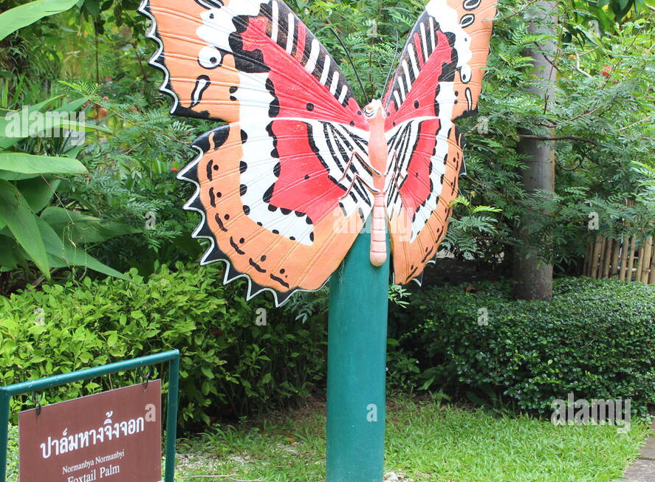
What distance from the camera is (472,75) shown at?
182 inches

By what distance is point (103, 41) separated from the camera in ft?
30.7

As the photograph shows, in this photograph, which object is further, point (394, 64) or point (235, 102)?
point (394, 64)

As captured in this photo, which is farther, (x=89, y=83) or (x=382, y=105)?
(x=89, y=83)

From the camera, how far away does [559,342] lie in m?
5.46

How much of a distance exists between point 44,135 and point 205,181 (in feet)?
5.76

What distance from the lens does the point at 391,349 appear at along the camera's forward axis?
632 cm

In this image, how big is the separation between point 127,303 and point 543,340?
8.48ft

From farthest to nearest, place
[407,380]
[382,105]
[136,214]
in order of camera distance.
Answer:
[407,380] > [136,214] > [382,105]

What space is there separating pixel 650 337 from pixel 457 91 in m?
2.20

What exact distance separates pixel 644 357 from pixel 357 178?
2.57m

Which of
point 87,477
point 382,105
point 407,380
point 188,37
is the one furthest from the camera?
point 407,380

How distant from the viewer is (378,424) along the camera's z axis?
4.22 m

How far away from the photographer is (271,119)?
374 cm

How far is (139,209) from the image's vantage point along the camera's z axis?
4818 mm

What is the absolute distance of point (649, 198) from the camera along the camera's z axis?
4.97 meters

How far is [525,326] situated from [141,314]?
8.02ft

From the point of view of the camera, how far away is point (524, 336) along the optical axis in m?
5.52

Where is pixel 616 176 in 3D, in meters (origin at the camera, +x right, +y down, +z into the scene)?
(1.87, -0.42, 5.52)

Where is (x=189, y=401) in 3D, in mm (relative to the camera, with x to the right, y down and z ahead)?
(-816, 953, 5163)

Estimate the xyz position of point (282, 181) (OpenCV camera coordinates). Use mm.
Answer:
(-196, -262, 3820)

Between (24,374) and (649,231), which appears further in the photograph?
(649,231)

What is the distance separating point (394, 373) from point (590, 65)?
2.61 m
